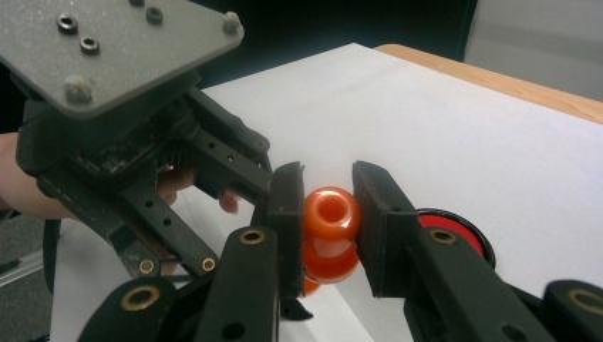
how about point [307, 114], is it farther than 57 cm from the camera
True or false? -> False
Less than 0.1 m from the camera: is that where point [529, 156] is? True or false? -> False
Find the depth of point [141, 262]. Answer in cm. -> 11.2 cm
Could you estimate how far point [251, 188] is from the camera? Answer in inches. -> 5.7 in
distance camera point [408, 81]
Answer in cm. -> 43.1 cm
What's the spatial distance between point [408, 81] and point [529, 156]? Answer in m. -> 0.192 m
